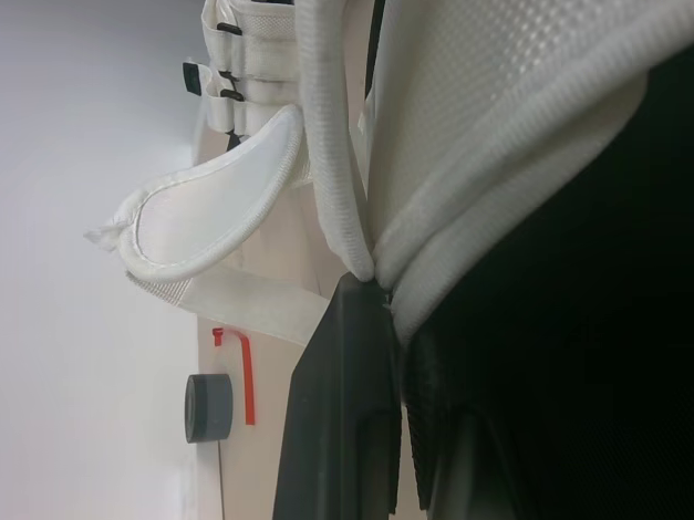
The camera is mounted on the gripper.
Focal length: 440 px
lens-to-black puck @ (208, 406) distance = 16.3 in.
distance from camera to the spot at (433, 370) = 2.4 in.
farther object (the spot at (686, 44) | the spot at (199, 253)) = The spot at (199, 253).
